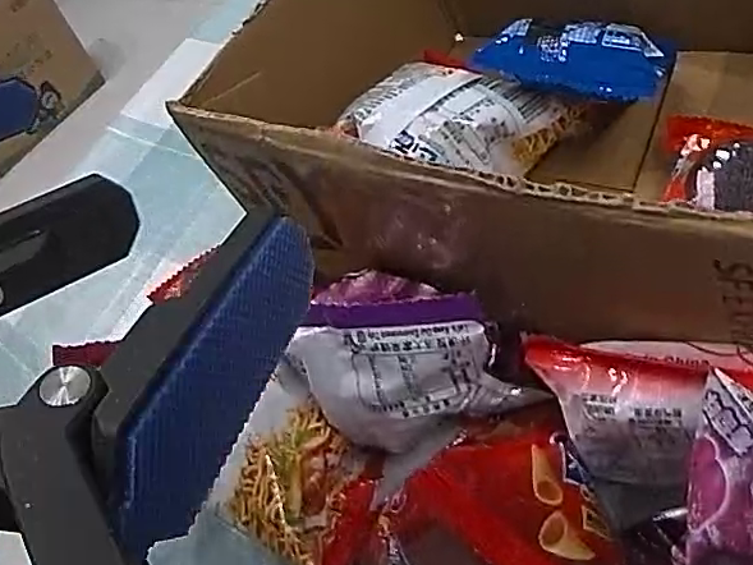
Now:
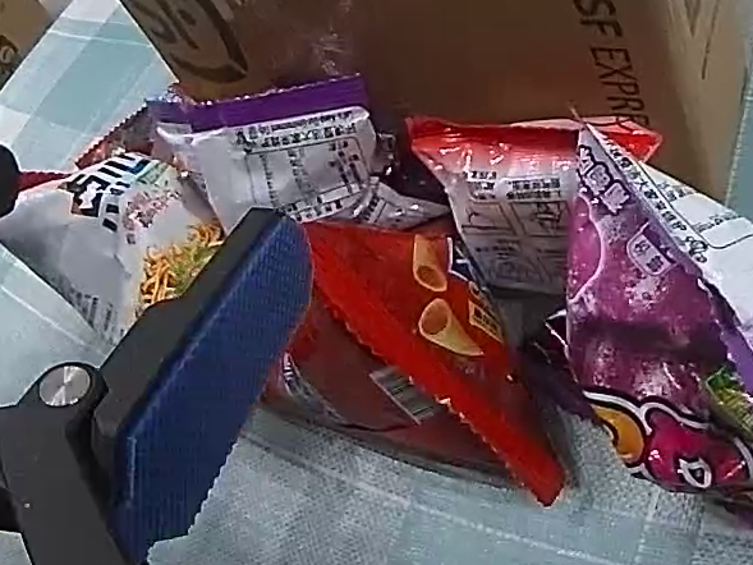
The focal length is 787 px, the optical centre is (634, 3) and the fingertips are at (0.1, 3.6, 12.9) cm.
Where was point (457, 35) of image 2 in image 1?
[580, 267]
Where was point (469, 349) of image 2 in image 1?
[584, 554]
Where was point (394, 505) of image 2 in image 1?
out of view
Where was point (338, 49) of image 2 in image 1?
[444, 250]
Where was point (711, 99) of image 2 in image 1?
out of view
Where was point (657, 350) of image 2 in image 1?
out of view
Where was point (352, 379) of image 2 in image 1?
out of view
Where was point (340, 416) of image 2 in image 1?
out of view
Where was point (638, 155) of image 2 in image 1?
out of view
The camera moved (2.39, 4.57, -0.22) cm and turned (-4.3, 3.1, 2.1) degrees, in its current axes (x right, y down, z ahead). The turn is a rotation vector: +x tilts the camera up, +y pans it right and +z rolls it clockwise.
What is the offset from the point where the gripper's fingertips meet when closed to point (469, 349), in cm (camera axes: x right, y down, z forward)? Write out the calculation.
Same point in image 1: (584, 554)
Lens distortion: too large to triangulate
Depth by eye ≈ 18.4 cm
Right of the camera ≈ -4.2 cm
Down from the camera ≈ 8.8 cm
Offset = (right, down, depth) - fingertips = (-4.2, 8.8, 18.4) - (0.1, 3.6, 12.9) = (-4.3, 5.2, 5.5) cm
Would closing now pinch that exact spot? no
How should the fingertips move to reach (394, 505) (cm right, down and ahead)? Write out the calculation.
Same point in image 1: out of view, so can't triangulate
Depth by eye ≈ 18.7 cm
Right of the camera ≈ -7.0 cm
Down from the camera ≈ 14.6 cm
Offset = (right, down, depth) - fingertips = (-7.0, 14.6, 18.7) - (0.1, 3.6, 12.9) = (-7.1, 11.0, 5.8) cm
Would closing now pinch that exact spot? no
